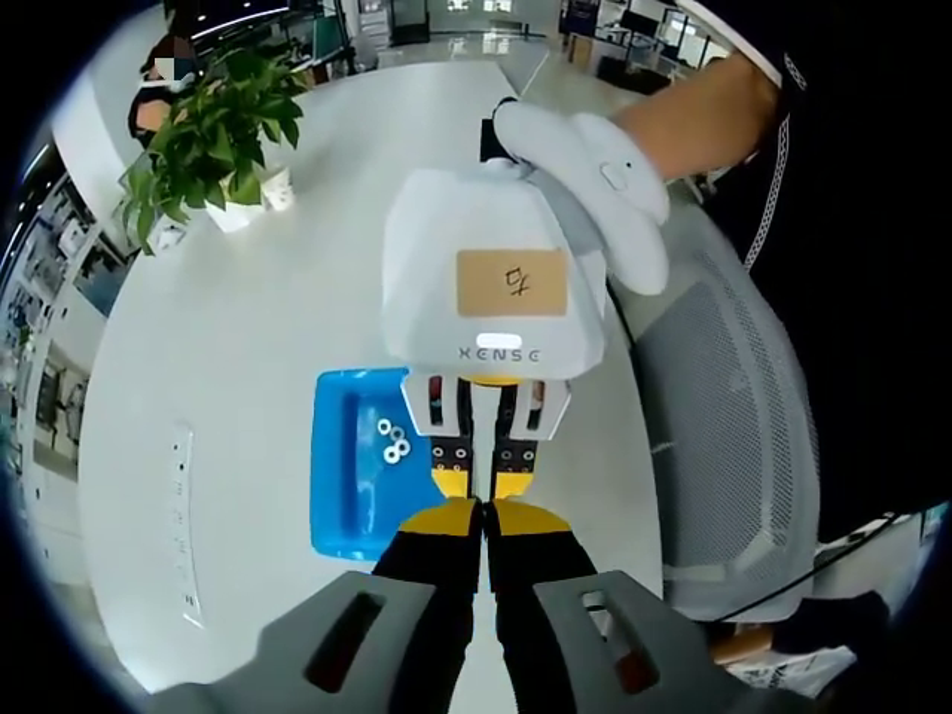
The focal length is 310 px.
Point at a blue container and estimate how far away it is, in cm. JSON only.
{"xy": [362, 497], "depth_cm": 26.8}
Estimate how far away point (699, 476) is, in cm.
25.5
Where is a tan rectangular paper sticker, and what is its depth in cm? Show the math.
Location: (500, 283)
Endpoints: (457, 283), (565, 283)
Span in the image = 565 − 457 = 108 px
True span ≈ 2.4 cm
Distance = focal length × true span ÷ span in the image = 310 × 2.4 ÷ 108 = 6.9 cm
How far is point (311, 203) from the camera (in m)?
0.457
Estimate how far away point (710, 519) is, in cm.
22.3
